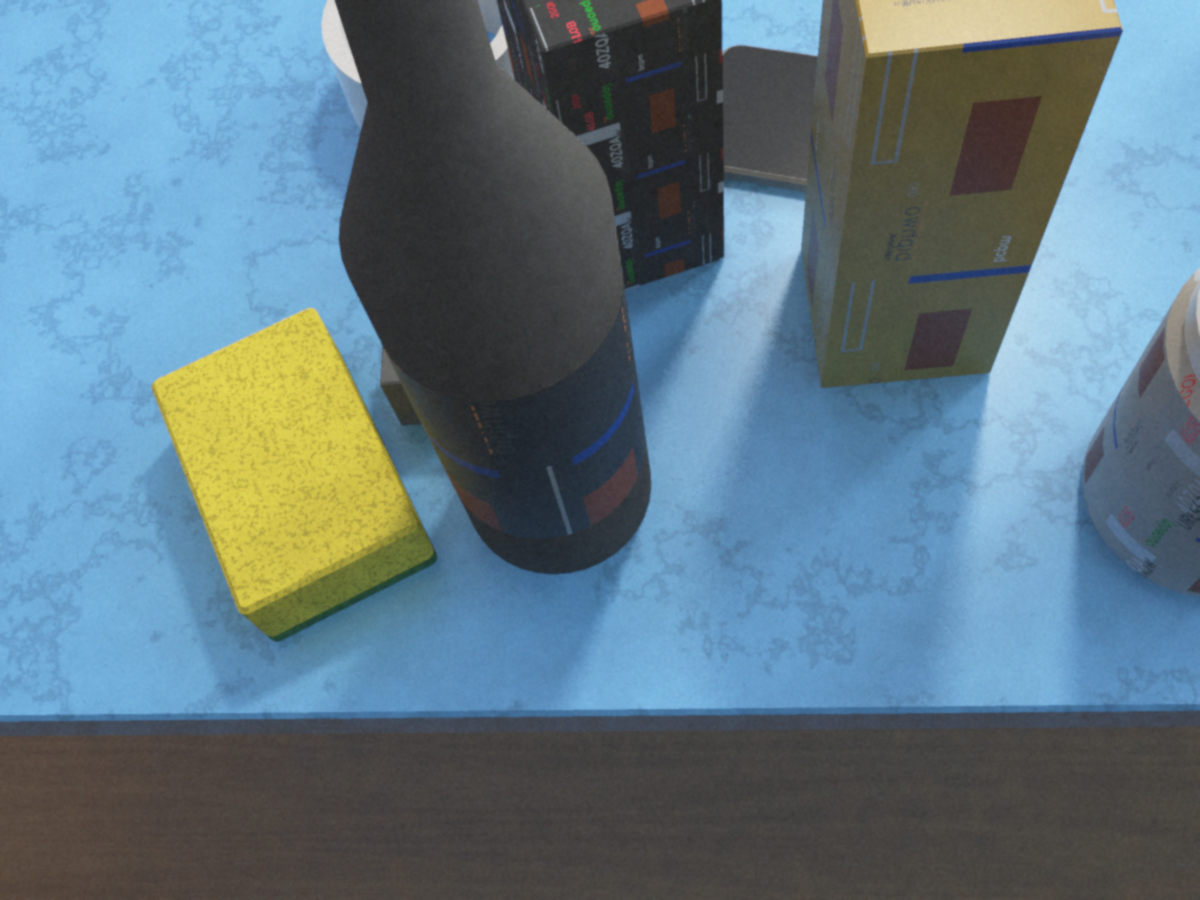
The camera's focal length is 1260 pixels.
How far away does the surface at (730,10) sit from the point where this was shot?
24.1 inches
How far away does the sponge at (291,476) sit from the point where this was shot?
19.1 inches
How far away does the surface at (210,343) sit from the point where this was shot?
22.0 inches
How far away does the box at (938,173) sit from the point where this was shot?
15.5 inches
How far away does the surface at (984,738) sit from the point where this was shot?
45.0 inches
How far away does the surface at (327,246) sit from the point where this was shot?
22.7 inches
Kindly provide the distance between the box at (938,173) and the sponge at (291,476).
10.2 inches
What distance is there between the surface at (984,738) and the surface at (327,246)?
32.2 inches
